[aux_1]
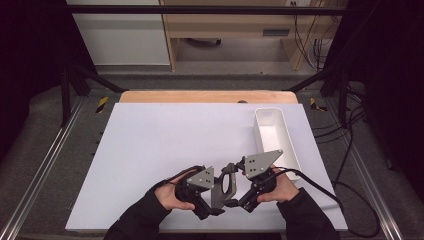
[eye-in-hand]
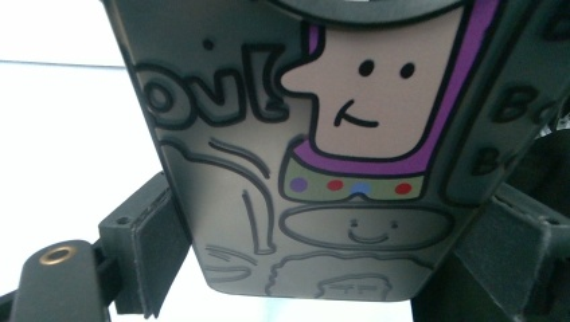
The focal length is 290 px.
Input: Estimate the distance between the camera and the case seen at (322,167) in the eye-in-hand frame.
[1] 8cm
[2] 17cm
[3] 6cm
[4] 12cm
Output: 3
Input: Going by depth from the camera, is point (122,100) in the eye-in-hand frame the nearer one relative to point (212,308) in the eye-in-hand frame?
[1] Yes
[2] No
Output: 2
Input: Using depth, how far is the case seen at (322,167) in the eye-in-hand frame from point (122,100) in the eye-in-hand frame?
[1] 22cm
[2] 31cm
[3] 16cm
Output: 1
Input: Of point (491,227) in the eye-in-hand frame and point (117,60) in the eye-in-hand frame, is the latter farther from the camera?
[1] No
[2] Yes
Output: 2
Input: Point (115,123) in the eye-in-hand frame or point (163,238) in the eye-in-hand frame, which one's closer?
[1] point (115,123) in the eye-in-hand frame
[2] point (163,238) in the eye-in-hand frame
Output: 2
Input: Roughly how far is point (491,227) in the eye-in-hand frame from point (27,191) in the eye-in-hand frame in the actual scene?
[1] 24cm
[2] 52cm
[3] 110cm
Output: 1
